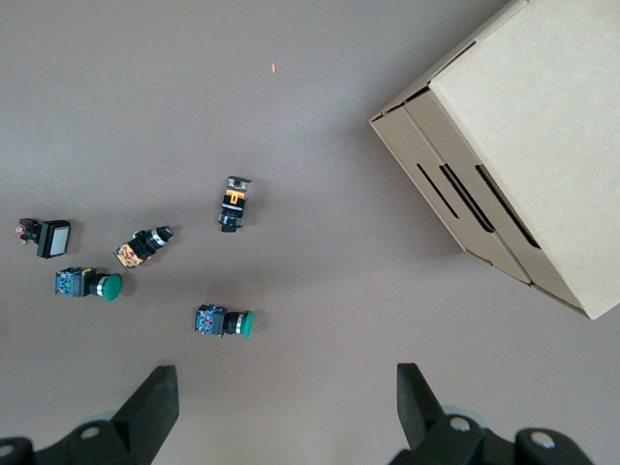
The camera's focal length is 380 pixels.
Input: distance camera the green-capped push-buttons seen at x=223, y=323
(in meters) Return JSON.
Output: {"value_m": 0.539}
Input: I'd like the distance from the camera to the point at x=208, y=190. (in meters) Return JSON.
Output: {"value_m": 0.530}
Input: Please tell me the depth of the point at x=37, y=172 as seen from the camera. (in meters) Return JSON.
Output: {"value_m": 0.516}
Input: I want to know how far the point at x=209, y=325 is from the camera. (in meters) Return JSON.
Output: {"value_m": 0.537}
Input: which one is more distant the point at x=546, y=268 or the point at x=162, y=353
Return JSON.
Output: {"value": "point at x=162, y=353"}
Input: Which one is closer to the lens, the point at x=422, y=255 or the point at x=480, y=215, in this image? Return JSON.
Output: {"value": "point at x=480, y=215"}
